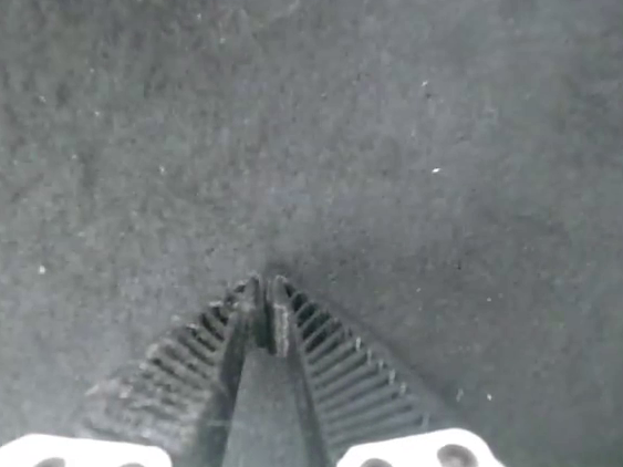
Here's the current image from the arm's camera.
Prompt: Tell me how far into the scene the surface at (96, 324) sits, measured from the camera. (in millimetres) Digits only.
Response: 125

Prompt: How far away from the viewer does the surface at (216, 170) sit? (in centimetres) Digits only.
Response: 12.3

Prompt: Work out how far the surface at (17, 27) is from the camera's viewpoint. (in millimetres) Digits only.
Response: 116

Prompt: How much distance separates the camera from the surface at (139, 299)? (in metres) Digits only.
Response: 0.125

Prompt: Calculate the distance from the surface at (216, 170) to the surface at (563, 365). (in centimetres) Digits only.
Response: 10.1

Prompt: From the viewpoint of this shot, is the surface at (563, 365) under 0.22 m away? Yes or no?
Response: yes

